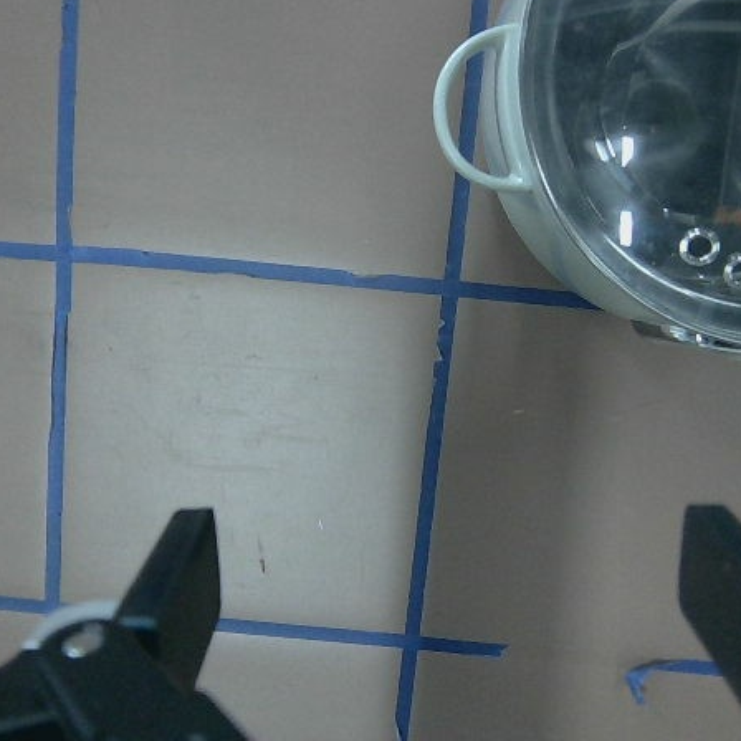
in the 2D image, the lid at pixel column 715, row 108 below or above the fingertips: above
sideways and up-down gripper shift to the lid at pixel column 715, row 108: 15.1 cm to the right / 10.7 cm up
